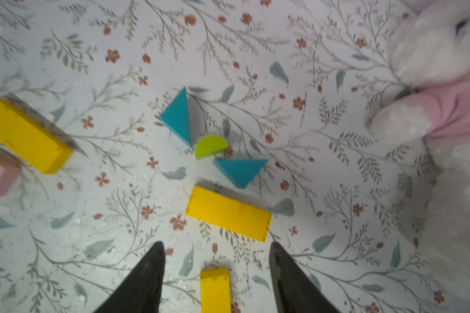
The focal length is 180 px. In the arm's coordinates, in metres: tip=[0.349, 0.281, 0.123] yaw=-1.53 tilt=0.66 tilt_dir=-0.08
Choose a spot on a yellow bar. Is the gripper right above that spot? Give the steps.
Yellow bar: at (211, 208)
Spot straight below the gripper: (210, 224)
Gap right in the picture ≈ 0.002 m
Gap up in the picture ≈ 0.016 m
Picture right, in the arm's axes = (cos(yaw), sin(yaw)) = (cos(-1.53), sin(-1.53)) = (0.041, -0.999)
Picture up, in the arm's axes = (-sin(yaw), cos(yaw)) = (0.999, 0.041)
Move = gap right × picture right + gap up × picture up = 0.002 × (0.041, -0.999) + 0.016 × (0.999, 0.041) = (0.016, -0.001) m
New position = tip + move = (0.349, 0.281) + (0.016, -0.001) = (0.365, 0.280) m
Distance to move = √(0.016² + (-0.001)²) = 0.016 m
Lined up (within 0.02 m)? 0.016 < 0.02, so yes
